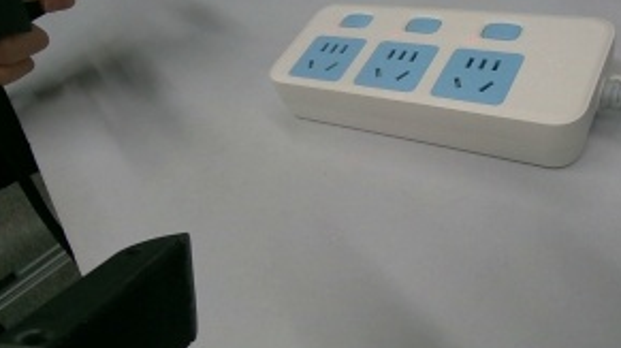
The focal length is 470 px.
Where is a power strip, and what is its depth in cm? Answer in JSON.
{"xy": [476, 82], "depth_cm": 20.9}
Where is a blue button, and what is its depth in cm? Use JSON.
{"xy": [500, 30], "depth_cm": 22.5}
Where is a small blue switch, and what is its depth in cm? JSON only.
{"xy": [355, 20], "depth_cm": 26.5}
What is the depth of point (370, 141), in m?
0.248
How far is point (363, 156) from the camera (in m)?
0.243
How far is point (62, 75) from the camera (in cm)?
39.1
